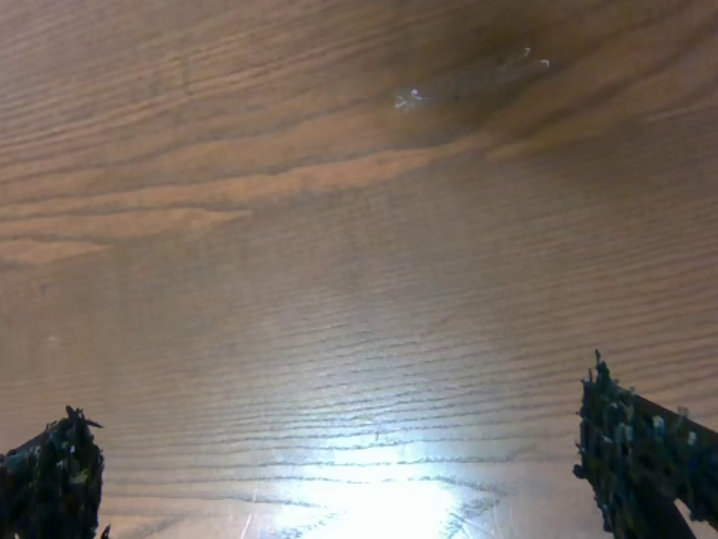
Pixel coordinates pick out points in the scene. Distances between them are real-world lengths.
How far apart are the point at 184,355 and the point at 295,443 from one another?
0.089m

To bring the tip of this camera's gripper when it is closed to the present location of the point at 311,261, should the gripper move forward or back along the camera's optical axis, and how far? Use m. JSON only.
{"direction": "forward", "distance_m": 0.191}

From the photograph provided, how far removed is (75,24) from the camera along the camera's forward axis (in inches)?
12.43

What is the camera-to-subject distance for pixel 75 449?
0.084 metres

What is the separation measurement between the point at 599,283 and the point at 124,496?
31.5 centimetres

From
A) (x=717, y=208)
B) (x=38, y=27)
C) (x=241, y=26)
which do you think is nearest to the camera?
(x=717, y=208)

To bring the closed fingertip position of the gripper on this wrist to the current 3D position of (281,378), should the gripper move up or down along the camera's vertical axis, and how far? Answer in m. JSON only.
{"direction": "down", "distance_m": 0.031}

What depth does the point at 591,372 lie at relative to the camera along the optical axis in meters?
0.259

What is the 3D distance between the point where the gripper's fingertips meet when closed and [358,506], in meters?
0.212

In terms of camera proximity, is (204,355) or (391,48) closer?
(391,48)

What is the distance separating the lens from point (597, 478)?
0.093 meters

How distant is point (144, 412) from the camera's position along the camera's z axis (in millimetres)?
305

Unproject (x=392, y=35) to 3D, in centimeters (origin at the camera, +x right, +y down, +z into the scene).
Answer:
(1.9, -13.4, 27.7)

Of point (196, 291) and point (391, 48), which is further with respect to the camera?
point (196, 291)

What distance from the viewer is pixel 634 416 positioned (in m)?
0.082

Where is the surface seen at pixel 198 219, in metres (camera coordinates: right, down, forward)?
(-0.102, -0.032, 0.298)

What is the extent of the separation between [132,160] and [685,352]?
335mm

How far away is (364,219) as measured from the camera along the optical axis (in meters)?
0.280

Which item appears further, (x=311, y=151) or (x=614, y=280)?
(x=311, y=151)

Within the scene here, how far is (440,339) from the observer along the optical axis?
272 mm

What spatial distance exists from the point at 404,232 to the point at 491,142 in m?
0.067

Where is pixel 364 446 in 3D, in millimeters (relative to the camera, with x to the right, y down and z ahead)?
(2, 102, 280)

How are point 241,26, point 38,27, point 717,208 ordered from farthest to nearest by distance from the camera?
point 38,27, point 241,26, point 717,208

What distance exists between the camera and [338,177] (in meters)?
0.283

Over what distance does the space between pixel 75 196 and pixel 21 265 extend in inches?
2.57

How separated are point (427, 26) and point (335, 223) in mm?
122

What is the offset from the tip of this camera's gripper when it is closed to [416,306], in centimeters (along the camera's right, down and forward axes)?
(3.9, -1.4, 18.0)
